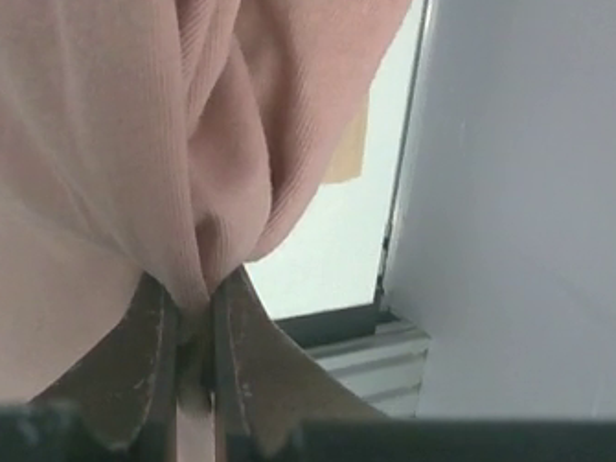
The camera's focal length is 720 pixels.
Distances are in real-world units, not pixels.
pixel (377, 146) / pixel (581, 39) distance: 13.8cm
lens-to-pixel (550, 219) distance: 44.4cm
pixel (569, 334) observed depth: 44.7cm
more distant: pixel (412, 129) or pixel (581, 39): pixel (412, 129)
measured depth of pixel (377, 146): 49.0cm
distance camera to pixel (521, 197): 45.8cm
